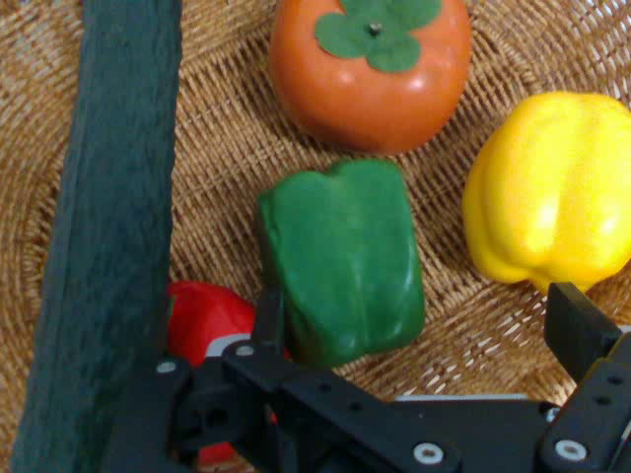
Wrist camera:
Input: How far does the spot at [325, 380] lie from the point of view of this shot? [inches] Round it. Reply in plain English.
Output: Depth: 5 inches.
Input: The green pepper at [342, 258] is how far from the camera? [inches] Round it. Reply in plain English.
Output: Roughly 9 inches.
Input: What's the 3D distance the spot at [315, 423] to the green pepper at [342, 258]? [inches] Round it. Reply in plain English.
Output: Roughly 5 inches in a straight line.
